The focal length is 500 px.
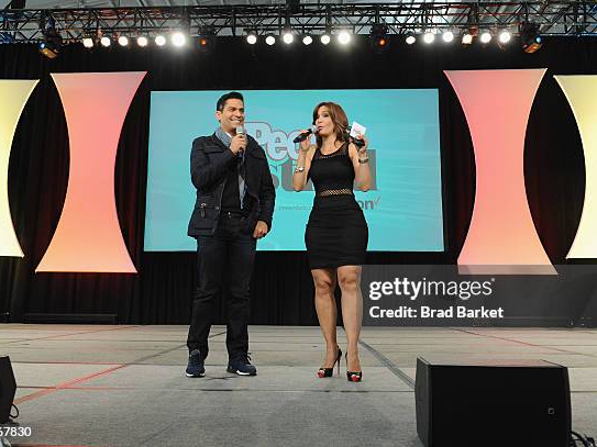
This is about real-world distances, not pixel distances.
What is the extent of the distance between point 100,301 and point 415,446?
6.47 meters

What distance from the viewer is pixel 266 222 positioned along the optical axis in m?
2.44

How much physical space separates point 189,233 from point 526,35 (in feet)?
19.4

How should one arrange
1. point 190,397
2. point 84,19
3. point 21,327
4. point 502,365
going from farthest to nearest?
point 84,19
point 21,327
point 190,397
point 502,365

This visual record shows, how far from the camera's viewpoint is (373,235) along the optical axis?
6.29 m

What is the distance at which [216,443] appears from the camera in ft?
4.02

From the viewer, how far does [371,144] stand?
252 inches

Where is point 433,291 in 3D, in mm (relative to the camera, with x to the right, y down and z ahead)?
(1799, 907, 6651)

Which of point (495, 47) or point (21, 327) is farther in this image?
point (495, 47)

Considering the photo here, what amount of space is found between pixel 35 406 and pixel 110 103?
6029 millimetres

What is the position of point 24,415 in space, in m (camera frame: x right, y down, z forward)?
(-0.81, 0.57, 1.47)

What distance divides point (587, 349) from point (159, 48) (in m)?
6.52

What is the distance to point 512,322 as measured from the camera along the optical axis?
655 centimetres

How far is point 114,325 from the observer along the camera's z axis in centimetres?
658

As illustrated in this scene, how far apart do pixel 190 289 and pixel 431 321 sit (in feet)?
10.7

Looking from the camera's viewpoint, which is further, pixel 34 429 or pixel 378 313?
pixel 378 313

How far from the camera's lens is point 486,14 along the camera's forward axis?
6635mm

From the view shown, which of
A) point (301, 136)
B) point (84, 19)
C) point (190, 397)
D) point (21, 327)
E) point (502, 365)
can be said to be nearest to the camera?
point (502, 365)

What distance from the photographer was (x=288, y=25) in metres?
6.59

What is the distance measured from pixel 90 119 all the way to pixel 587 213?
6.76 metres

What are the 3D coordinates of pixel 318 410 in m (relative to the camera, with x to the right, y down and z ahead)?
(0.06, 0.60, 1.61)

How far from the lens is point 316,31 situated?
7.84 meters

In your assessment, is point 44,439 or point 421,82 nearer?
point 44,439
